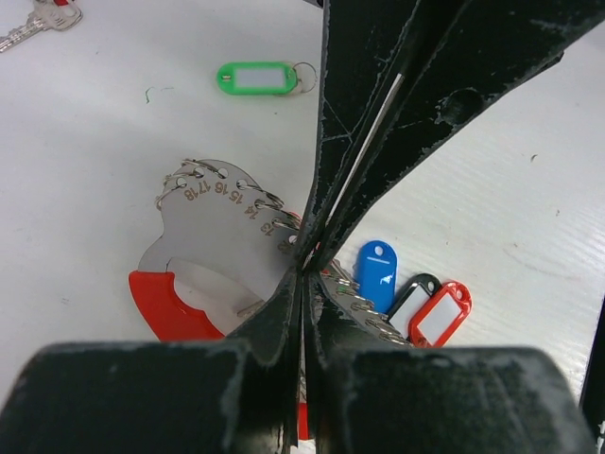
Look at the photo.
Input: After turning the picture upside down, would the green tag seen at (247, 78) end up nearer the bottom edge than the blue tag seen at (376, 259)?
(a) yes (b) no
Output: a
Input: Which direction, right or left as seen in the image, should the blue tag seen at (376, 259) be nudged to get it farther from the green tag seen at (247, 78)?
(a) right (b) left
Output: a
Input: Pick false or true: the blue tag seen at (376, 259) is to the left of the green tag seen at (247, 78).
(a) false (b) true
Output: a
